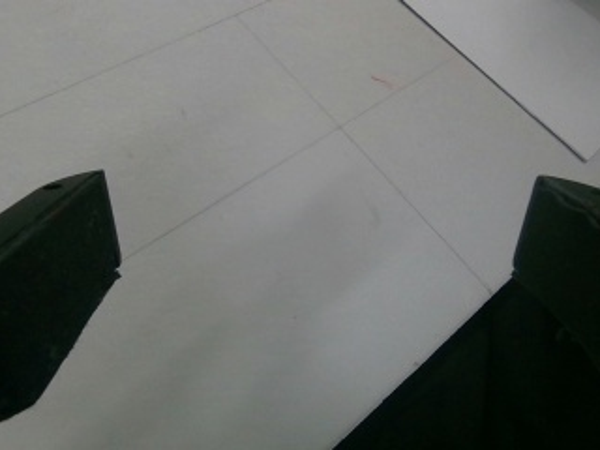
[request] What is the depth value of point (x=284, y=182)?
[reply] 191 millimeters
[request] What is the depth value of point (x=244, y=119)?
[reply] 202 millimeters
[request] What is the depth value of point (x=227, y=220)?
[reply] 179 millimeters
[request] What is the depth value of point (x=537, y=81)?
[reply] 243 millimeters
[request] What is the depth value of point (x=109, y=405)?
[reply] 144 millimeters
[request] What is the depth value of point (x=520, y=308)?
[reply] 184 millimeters
